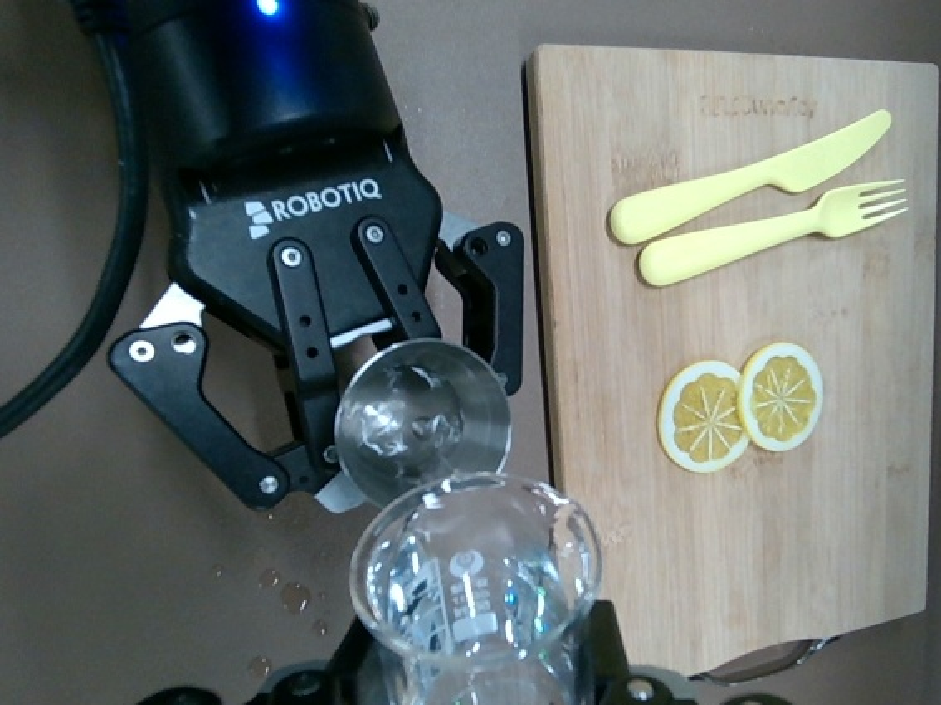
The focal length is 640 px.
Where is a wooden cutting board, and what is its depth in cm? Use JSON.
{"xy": [794, 546], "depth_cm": 36.6}
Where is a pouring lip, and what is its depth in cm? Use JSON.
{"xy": [367, 612], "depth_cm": 13.3}
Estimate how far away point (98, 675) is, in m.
0.283
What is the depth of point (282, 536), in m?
0.298
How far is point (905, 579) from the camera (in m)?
0.397
